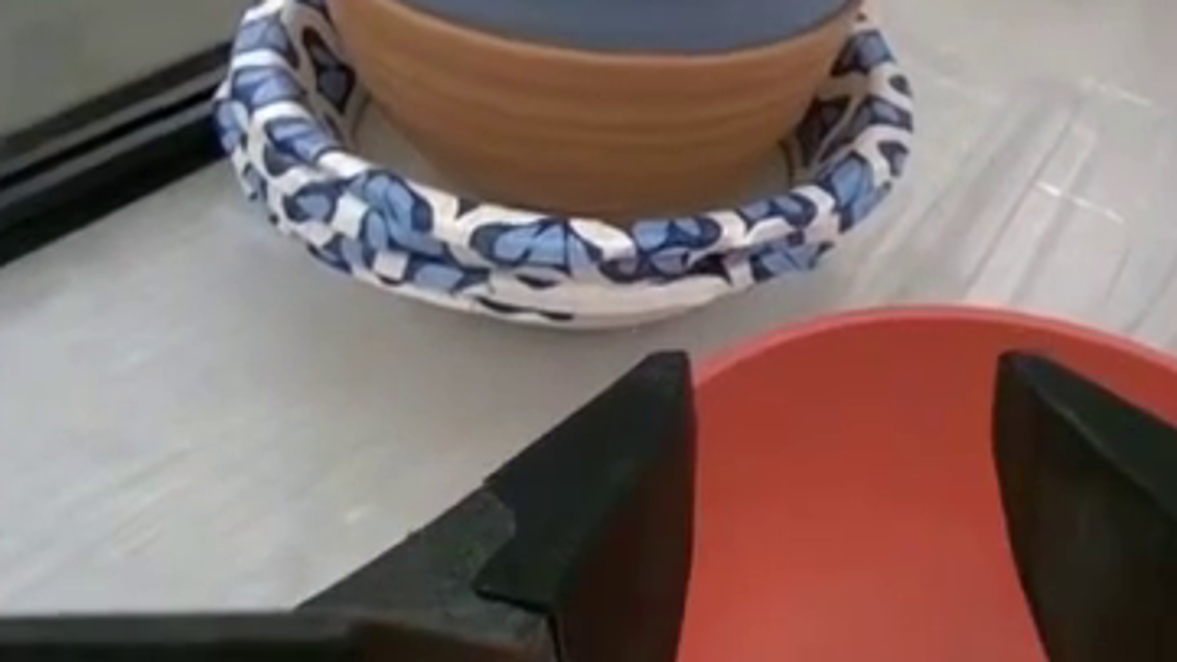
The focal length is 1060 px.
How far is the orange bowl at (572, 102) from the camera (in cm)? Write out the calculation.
Physical size ≈ 11.8 cm
Edge pixels: (342, 48), (803, 116)
Size in the image = sqrt((803 - 342)^2 + (116 - 48)^2) = 466 px
Depth = focal length * physical size / size in the image = 1060 * 11.8 / 466 = 26.8 cm
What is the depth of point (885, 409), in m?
0.220
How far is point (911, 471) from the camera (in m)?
0.224
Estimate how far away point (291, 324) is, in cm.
29.4
